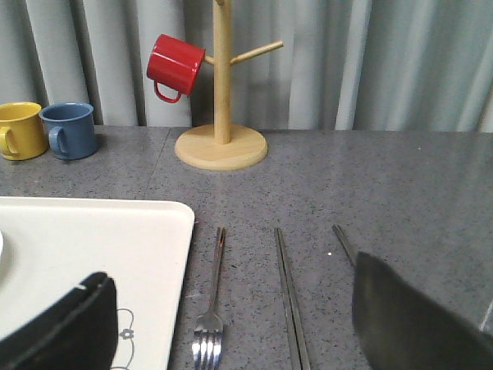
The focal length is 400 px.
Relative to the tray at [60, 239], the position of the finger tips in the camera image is lower.
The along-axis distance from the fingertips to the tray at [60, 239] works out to 30.0 centimetres.
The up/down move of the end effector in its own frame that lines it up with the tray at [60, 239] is 14.0 centimetres down.
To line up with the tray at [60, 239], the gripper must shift left.
